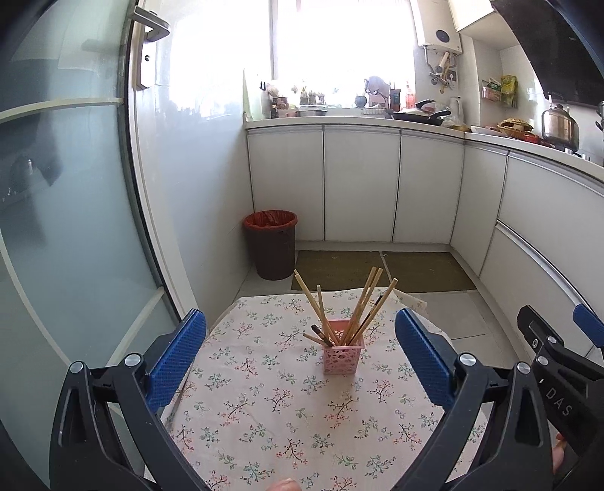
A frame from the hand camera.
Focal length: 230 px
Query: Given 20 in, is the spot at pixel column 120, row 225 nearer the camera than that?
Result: yes
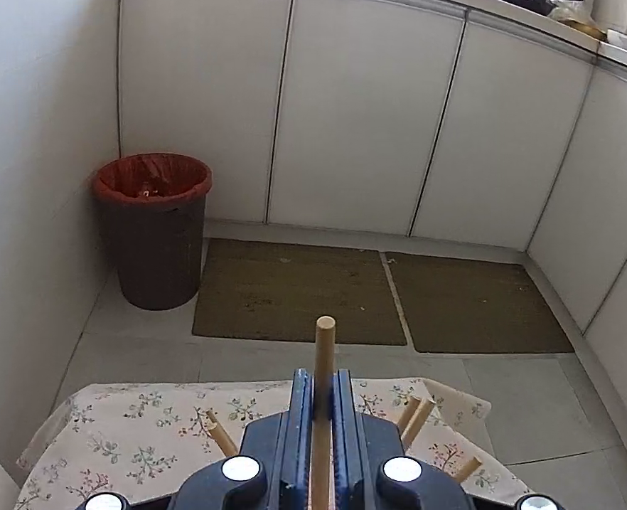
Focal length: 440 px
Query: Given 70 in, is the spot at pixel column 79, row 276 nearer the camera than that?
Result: yes
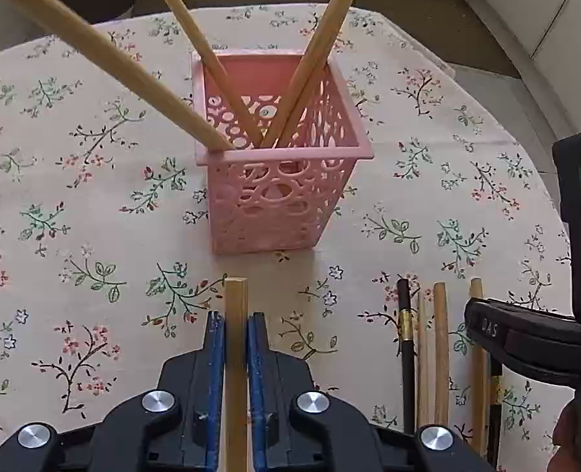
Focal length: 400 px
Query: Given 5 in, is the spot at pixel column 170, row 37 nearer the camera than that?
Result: no
